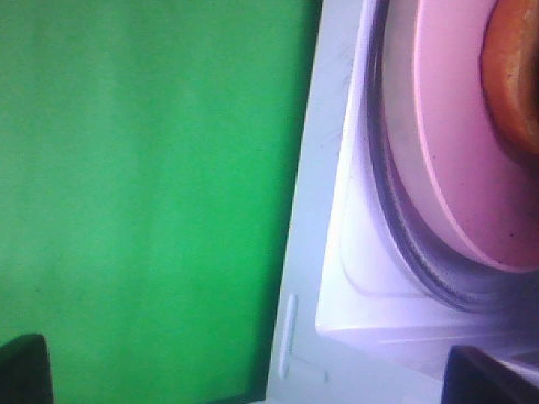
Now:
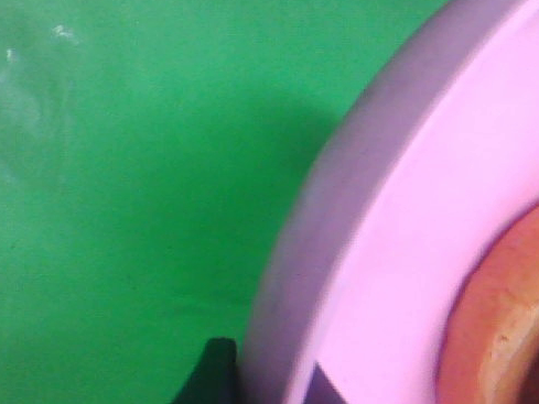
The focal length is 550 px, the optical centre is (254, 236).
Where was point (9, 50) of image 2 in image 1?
out of view
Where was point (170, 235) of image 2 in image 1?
out of view
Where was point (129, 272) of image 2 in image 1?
out of view
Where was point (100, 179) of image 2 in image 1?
out of view
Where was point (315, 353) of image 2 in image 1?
moved
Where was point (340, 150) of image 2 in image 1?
moved
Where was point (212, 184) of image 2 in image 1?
out of view
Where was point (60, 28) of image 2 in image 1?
out of view
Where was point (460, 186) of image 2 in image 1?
out of view
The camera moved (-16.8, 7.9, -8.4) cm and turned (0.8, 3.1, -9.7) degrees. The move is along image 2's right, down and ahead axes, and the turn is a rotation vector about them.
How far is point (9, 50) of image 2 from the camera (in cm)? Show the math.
In image 1: out of view, so can't triangulate
Depth by eye ≈ 18.4 cm
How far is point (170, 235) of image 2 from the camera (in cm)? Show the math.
In image 1: out of view, so can't triangulate
Depth by eye ≈ 23.6 cm
